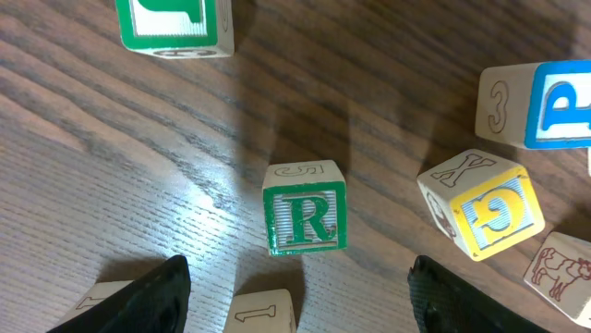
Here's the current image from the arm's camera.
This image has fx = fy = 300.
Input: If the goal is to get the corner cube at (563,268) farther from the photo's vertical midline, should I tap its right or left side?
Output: left
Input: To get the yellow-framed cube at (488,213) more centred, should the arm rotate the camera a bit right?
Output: yes
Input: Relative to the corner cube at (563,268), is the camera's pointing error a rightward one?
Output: no
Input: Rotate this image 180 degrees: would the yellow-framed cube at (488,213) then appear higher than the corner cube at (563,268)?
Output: no
